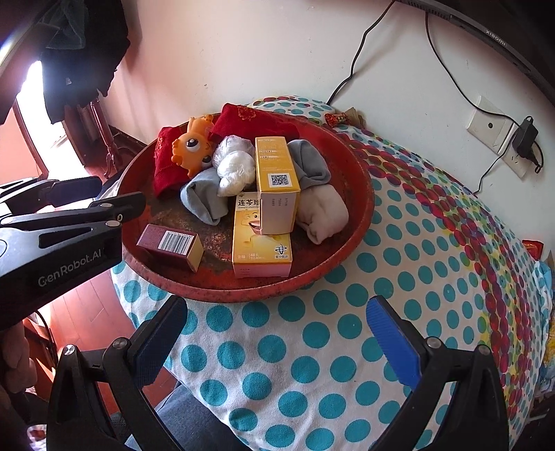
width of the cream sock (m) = 0.052
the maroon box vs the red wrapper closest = maroon box
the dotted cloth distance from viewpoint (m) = 0.165
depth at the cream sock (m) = 0.195
